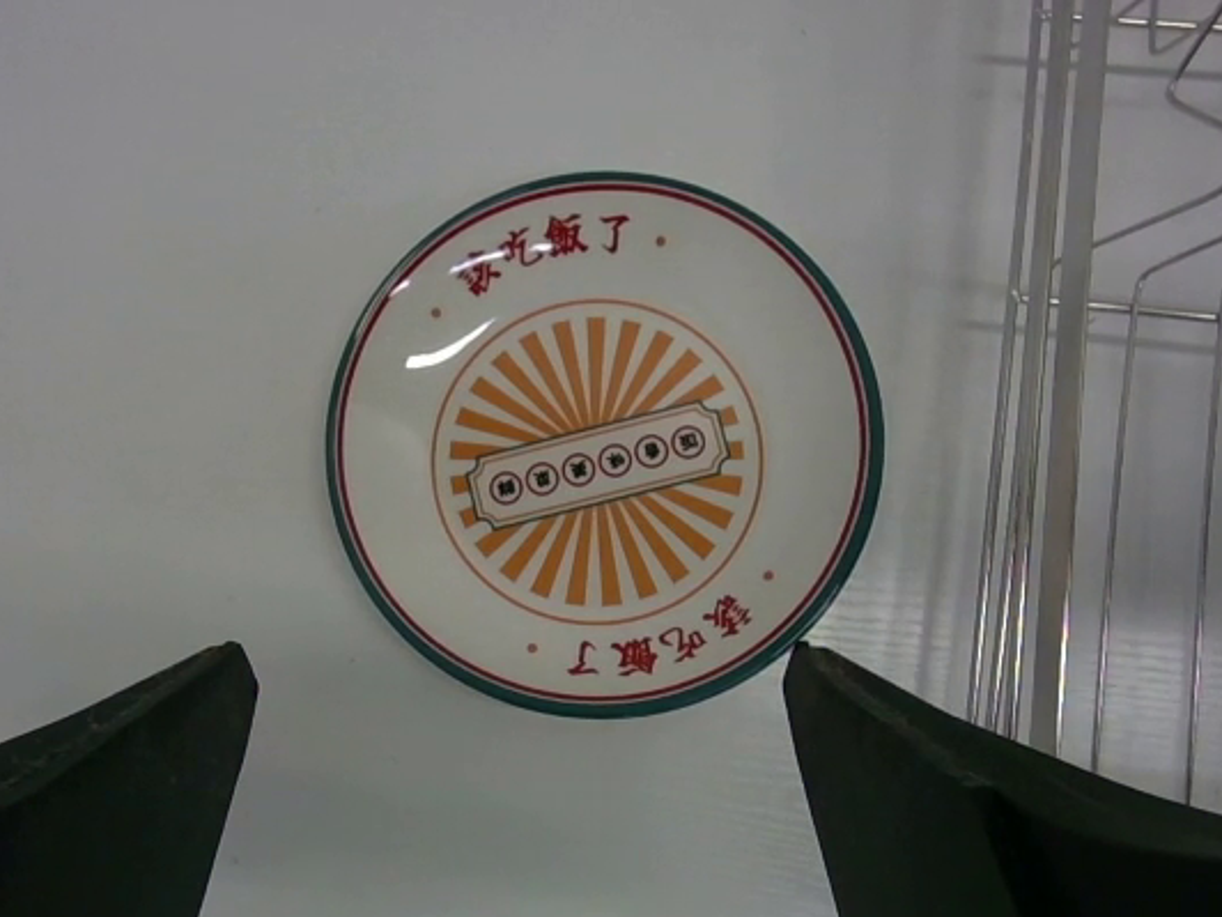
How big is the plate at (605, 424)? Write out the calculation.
Physical size ≈ 20.2 cm
Opposite edges: (329, 444), (880, 444)
Size in the image = 880 - 329 = 551 px
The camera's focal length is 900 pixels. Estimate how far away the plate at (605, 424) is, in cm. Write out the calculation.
Depth = focal length × physical size / size in the image = 900 × 20.2 / 551 = 33.0 cm
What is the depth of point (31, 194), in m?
0.374
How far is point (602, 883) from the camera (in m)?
0.327
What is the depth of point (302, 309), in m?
0.360
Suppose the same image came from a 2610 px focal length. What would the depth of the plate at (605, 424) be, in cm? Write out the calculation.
Depth = focal length × physical size / size in the image = 2610 × 20.2 / 551 = 95.7 cm
